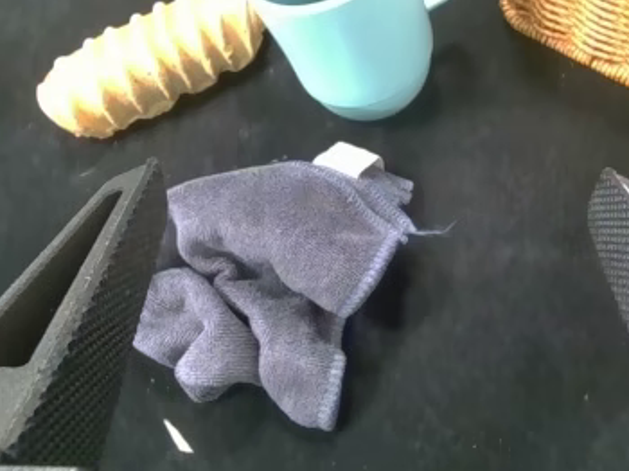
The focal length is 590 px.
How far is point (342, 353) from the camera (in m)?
0.255
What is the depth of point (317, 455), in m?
0.251
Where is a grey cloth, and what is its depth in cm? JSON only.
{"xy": [288, 232], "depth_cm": 24.2}
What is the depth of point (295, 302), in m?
0.256
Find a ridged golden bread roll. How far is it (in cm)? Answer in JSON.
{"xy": [155, 58], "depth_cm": 34.0}
